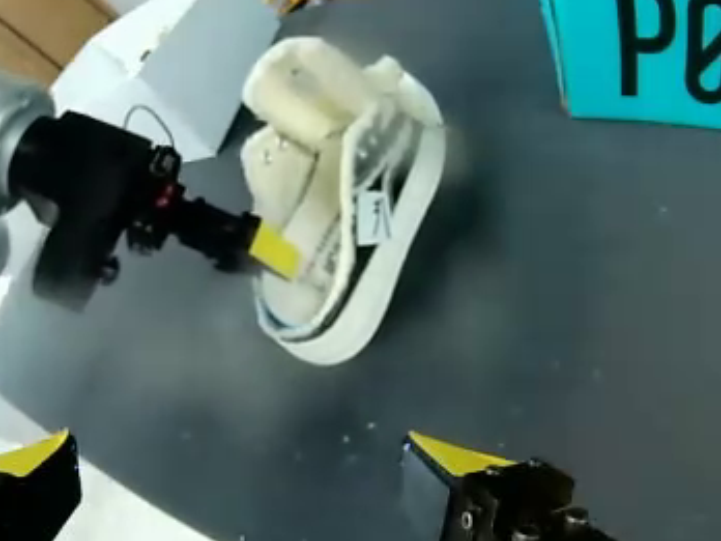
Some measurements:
Depth-wise, the spot at pixel (587, 411) or the spot at pixel (40, 285): which comes first? Tell me briefly. -> It looks like the spot at pixel (40, 285) is nearer.
I wonder if the spot at pixel (270, 399) is further away from the camera than the spot at pixel (177, 529). -> no
Find the distance between the spot at pixel (347, 36) and the camera. Report lengths in centimetres. Roughly is fine. Tell me briefly. -> 51 centimeters or so.
40 centimeters — is the spot at pixel (11, 86) closer than that to the camera? -> yes
